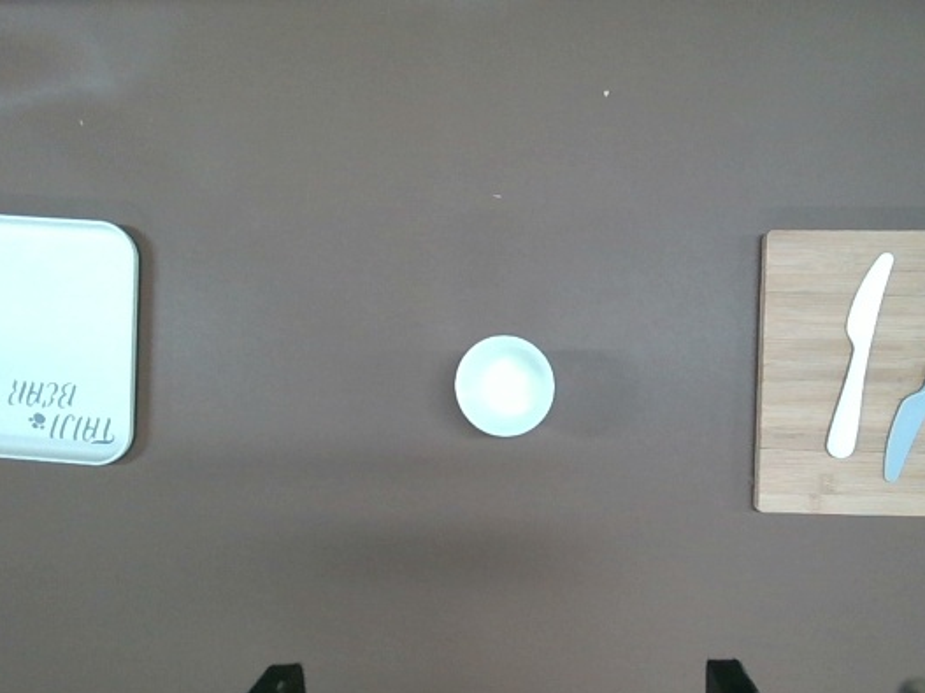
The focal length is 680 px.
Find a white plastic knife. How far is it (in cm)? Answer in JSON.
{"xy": [867, 299], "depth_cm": 56.0}
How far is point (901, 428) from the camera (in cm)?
56.7
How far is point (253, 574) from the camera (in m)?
0.62
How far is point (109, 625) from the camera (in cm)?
63.5
